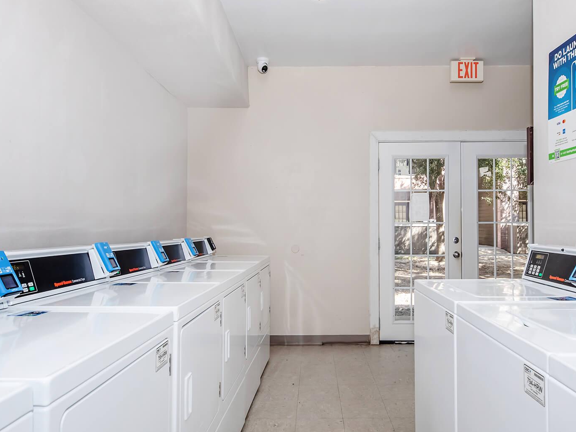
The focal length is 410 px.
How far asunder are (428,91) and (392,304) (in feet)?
6.70

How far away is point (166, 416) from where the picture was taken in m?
1.10

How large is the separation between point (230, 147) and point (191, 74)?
0.95m

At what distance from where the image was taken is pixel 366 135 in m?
3.86

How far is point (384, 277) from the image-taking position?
12.5ft

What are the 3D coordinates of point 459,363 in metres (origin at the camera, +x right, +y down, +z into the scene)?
(0.55, 0.47, 1.25)

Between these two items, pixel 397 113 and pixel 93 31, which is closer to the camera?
pixel 93 31

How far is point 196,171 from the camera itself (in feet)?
12.9

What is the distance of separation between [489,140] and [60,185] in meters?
3.48

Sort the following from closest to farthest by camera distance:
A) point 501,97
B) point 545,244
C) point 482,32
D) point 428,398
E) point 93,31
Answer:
point 428,398 < point 545,244 < point 93,31 < point 482,32 < point 501,97

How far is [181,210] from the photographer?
12.2ft

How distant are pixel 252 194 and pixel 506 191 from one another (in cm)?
238

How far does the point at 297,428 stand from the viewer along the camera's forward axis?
2.23 m

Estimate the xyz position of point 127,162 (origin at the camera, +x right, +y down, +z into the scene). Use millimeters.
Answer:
(-1024, -336, 2652)

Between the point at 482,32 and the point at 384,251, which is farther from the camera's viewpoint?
the point at 384,251

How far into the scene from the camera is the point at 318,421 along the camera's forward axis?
2.32 meters

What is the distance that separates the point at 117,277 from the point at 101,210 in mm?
655

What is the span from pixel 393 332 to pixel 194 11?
10.1ft

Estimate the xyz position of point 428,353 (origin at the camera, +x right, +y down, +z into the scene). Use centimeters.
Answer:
(56, 55, 157)

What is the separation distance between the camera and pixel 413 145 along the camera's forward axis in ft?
12.6

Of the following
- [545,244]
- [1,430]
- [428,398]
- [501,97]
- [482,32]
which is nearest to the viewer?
[1,430]

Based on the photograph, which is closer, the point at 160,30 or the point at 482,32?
the point at 160,30

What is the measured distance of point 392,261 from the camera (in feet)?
12.5
